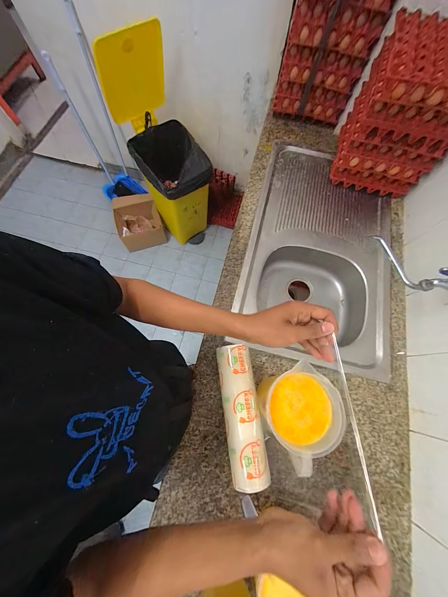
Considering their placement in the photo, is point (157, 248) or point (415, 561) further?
point (157, 248)

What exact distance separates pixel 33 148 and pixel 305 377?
2905 millimetres

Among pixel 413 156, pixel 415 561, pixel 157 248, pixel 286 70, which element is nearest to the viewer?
pixel 415 561

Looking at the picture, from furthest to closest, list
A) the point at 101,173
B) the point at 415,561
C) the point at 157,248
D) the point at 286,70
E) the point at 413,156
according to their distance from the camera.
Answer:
1. the point at 101,173
2. the point at 157,248
3. the point at 286,70
4. the point at 413,156
5. the point at 415,561

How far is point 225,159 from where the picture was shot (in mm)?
1524

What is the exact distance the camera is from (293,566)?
0.232 metres

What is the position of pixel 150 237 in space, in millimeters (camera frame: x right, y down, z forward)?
(-577, -477, 1710)

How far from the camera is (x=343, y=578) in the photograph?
231 mm

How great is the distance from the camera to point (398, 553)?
0.516 meters

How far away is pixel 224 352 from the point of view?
0.572 m

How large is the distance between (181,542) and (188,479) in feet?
0.925

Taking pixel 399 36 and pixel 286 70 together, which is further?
pixel 286 70

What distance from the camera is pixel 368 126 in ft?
2.190

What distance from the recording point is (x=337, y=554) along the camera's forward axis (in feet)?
0.752

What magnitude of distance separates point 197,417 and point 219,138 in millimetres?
1606

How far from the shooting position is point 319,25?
2.286ft

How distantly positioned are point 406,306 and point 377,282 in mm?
111

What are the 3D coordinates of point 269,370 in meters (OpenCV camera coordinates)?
(0.132, 0.210, 0.638)

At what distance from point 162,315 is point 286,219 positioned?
653mm

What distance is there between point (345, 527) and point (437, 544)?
0.454m

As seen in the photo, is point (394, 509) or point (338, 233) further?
point (338, 233)

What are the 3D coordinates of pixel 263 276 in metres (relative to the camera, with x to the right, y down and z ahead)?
(0.162, -0.089, 0.895)

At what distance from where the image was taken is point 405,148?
0.690 metres
